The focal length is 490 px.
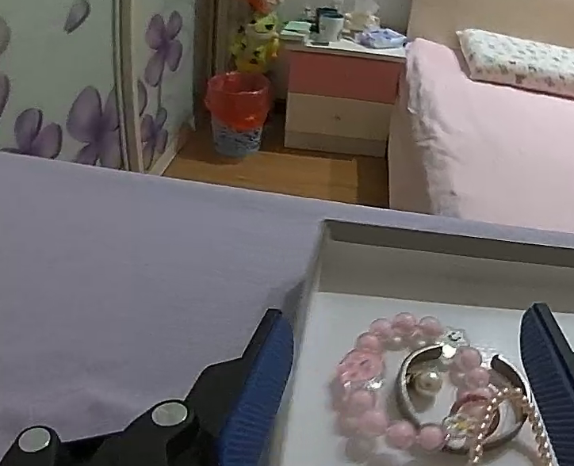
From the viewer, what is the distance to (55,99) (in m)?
1.095

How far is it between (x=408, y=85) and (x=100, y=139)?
3.446 ft

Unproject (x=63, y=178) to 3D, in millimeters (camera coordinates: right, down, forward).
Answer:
(-187, -40, 373)

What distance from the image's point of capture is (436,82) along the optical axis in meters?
1.502

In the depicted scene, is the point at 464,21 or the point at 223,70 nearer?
the point at 464,21

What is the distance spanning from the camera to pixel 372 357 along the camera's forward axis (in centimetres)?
22.8

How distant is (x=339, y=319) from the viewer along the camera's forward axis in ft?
0.861

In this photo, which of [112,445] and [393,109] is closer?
[112,445]

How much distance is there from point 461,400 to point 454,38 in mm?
1994

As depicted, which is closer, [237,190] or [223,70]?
[237,190]

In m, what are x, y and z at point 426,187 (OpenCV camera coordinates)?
(0.314, -0.103, 1.075)

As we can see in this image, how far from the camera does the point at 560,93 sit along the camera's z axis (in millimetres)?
1514

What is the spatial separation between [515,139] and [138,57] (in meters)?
1.170

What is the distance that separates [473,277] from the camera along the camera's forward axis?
0.278m

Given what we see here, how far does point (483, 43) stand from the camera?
164.0 centimetres

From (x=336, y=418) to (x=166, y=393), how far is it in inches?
3.17

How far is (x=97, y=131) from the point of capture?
4.422 ft
